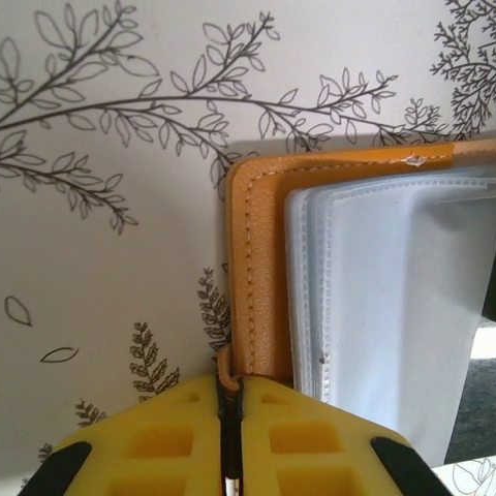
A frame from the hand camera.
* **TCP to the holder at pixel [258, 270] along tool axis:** 0.7 cm.
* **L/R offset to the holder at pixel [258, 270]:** Right: 0.6 cm.
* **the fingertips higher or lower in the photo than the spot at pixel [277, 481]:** Higher.
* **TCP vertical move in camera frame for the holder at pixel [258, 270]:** Up.
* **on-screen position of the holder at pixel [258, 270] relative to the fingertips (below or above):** Above.
